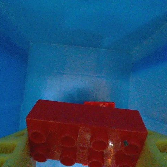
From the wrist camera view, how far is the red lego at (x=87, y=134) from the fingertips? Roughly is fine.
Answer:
2 cm
